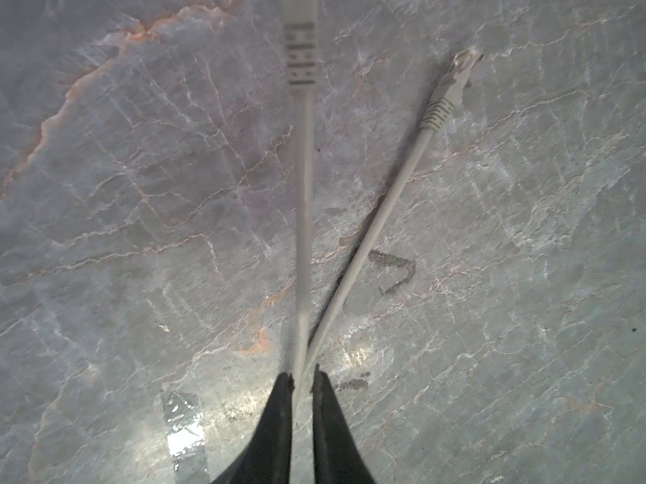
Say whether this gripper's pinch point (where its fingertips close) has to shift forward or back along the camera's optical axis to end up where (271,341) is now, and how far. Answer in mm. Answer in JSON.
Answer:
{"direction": "forward", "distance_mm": 53}

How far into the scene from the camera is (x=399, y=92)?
145 millimetres

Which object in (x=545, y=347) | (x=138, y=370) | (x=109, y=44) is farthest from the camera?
(x=545, y=347)

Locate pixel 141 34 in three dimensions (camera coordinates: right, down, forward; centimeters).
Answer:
(-8.0, -8.5, 11.0)

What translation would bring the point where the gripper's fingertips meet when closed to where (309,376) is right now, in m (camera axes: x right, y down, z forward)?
(0.000, 0.024, 0.062)

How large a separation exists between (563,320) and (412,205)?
0.14m

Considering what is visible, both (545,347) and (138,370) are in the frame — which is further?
(545,347)

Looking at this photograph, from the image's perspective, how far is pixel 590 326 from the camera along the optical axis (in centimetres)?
21.1

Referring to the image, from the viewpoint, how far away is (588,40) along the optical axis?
0.562 ft

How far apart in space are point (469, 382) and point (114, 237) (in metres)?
0.22

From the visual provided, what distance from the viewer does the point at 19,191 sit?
10.7 cm

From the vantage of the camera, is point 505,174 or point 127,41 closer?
point 127,41

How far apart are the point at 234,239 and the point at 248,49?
0.09 metres

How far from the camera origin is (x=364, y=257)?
0.15m

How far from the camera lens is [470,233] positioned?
171 millimetres

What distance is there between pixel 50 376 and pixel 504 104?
27.4 cm

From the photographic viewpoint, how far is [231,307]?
0.459 feet

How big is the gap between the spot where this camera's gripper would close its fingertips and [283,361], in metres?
0.06

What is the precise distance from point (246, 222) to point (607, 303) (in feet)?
0.84

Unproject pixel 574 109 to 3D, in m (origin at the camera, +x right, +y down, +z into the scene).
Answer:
(0.153, -0.076, 0.177)

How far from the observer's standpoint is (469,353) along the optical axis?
0.611 feet

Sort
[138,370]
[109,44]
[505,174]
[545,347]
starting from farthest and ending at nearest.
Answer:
[545,347]
[505,174]
[138,370]
[109,44]

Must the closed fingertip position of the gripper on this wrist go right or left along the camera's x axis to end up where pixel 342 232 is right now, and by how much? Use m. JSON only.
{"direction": "right", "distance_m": 0.019}

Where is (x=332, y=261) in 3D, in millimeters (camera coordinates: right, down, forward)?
(5, 10, 151)

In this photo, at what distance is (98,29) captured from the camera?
0.10 m

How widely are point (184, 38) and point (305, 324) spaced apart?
144 millimetres
